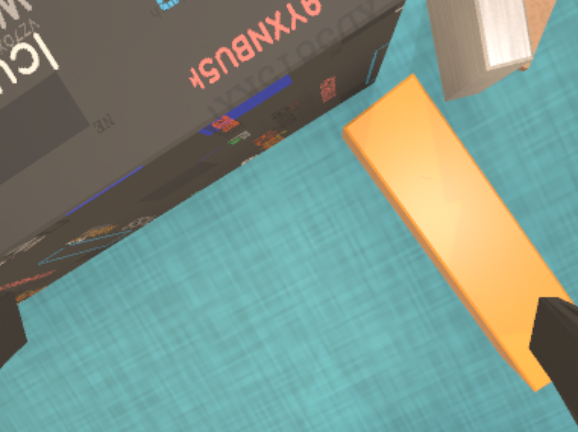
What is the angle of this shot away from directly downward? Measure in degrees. 7°
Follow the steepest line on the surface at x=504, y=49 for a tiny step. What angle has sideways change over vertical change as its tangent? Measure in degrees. 90°
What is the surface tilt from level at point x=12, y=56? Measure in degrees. 0°
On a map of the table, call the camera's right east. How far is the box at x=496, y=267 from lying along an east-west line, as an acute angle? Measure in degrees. 53°
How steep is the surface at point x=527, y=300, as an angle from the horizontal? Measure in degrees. 0°
